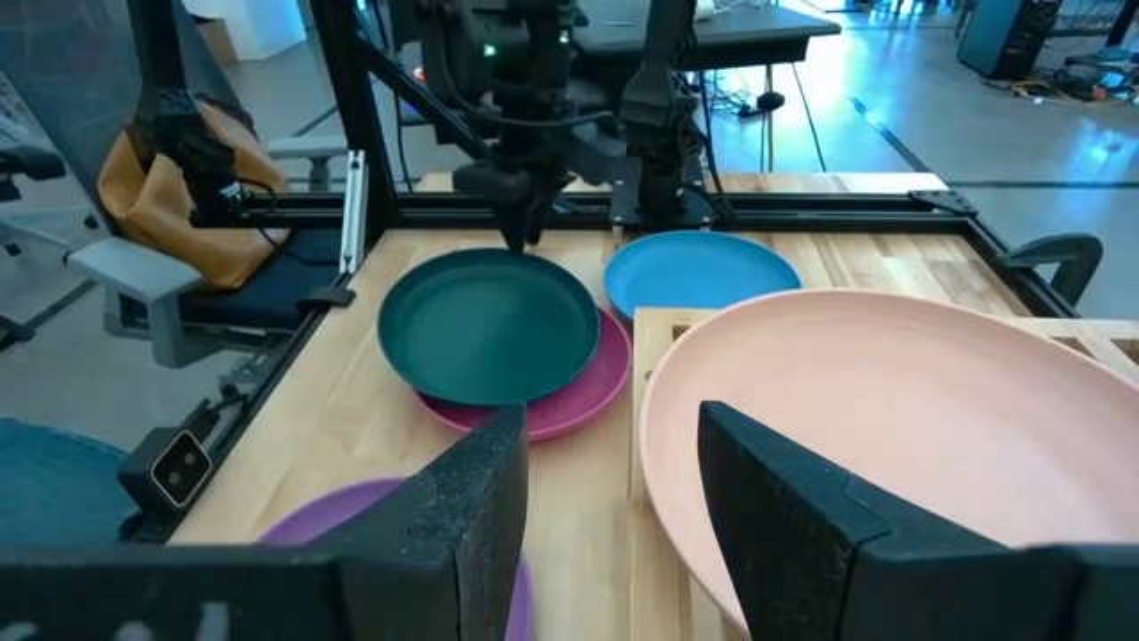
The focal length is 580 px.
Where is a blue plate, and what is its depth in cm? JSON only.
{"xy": [702, 269], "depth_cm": 63.1}
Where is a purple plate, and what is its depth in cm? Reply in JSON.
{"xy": [314, 513], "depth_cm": 40.4}
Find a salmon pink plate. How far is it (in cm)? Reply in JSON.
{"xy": [974, 417], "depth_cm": 24.8}
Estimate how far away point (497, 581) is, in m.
0.08
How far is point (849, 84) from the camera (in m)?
3.76
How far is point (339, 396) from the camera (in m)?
0.52
